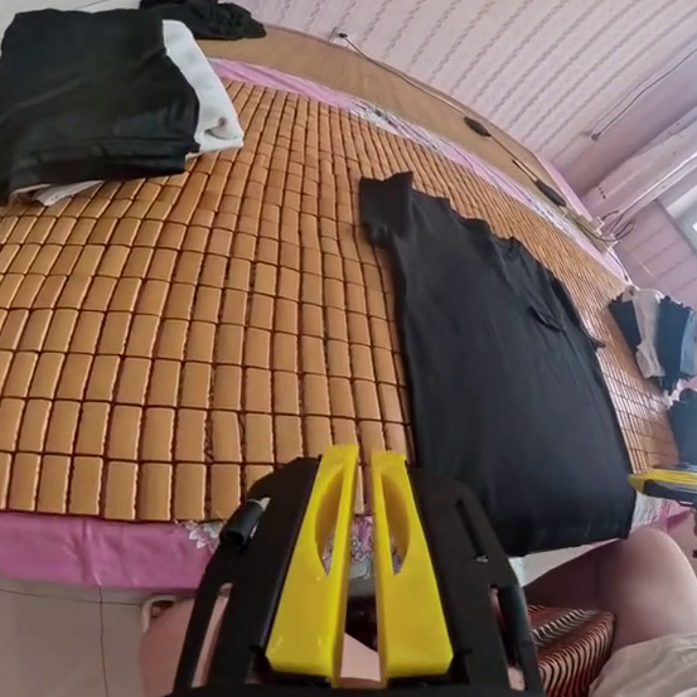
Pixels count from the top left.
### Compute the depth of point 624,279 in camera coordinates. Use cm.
~138.1 cm

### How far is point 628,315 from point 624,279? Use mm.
~666 mm

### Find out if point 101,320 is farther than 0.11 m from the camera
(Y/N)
Y

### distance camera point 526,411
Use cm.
~45.4 cm

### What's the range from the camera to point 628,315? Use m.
~0.918 m

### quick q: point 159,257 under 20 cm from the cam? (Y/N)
N

